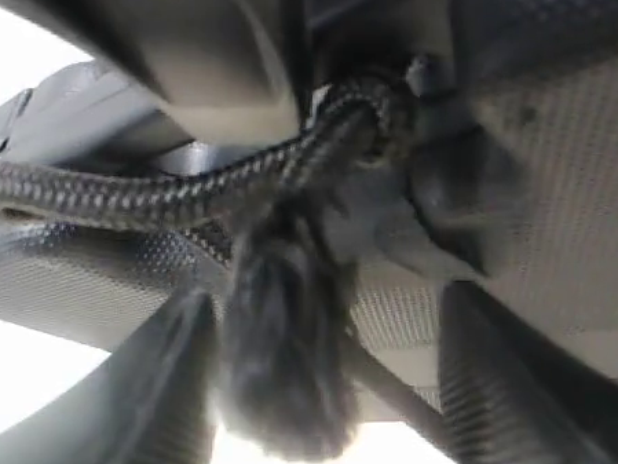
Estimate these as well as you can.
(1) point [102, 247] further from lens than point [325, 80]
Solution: Yep
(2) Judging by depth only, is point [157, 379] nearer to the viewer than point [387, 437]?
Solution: Yep
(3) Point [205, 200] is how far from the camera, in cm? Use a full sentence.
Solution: Point [205, 200] has a depth from the camera of 11.8 centimeters.
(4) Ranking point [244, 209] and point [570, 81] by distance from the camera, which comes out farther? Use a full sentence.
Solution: Between point [570, 81] and point [244, 209], the one that lies farther from the camera is point [244, 209].
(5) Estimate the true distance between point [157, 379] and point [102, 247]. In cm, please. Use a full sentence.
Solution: The actual distance between point [157, 379] and point [102, 247] is close to 8.3 centimeters.
